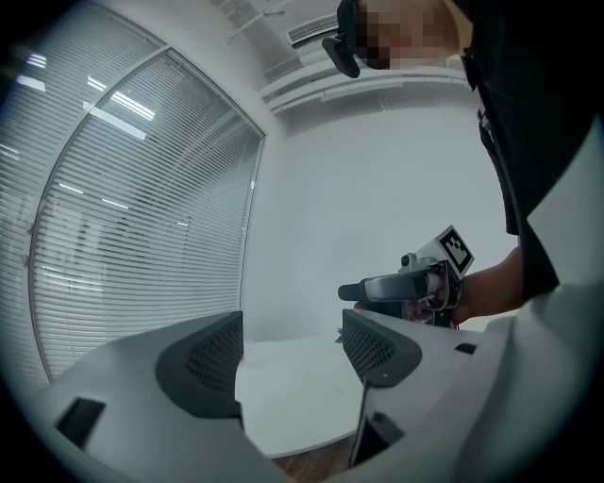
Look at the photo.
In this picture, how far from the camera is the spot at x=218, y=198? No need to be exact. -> 78 cm
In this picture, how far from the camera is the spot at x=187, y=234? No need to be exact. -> 60 cm
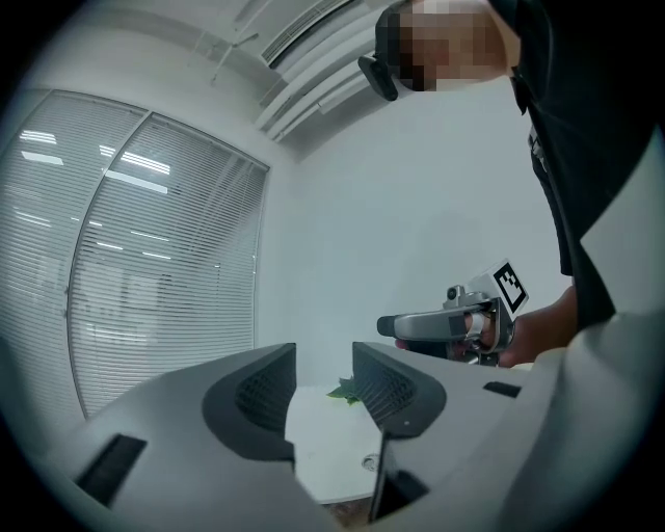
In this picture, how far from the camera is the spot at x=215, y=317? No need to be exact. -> 76 cm
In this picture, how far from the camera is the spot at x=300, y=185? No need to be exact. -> 136 cm
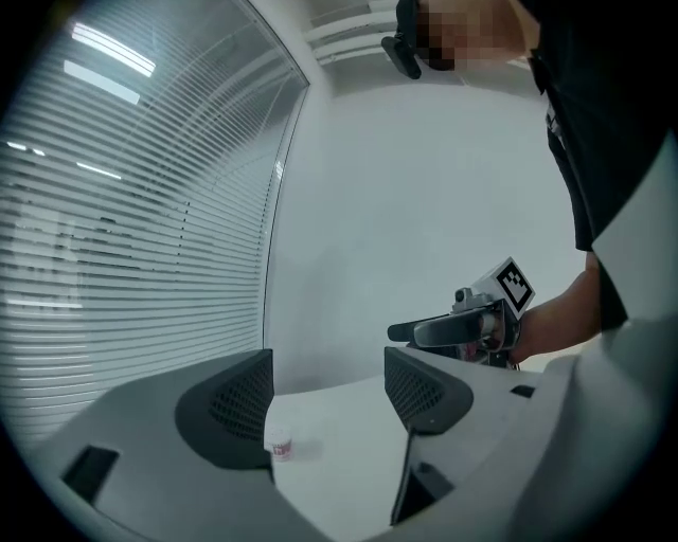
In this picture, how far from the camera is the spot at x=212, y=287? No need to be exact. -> 41 cm
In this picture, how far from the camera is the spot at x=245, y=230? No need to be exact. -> 52 cm
